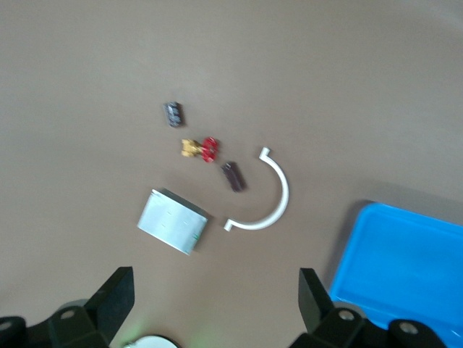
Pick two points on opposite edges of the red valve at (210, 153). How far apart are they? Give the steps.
Real span ≈ 5.0 cm
Edges: (210, 137), (210, 162)
Span in pixels = 162 − 137 = 25 px
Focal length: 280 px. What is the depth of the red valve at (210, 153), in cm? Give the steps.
Depth = focal length × real span ÷ span in pixels = 280 × 5.0 ÷ 25 = 56.0 cm
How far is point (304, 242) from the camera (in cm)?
61.8
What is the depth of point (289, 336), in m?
0.665
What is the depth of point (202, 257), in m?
0.658
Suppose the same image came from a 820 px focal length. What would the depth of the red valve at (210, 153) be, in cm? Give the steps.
Depth = focal length × real span ÷ span in pixels = 820 × 5.0 ÷ 25 = 164.0 cm
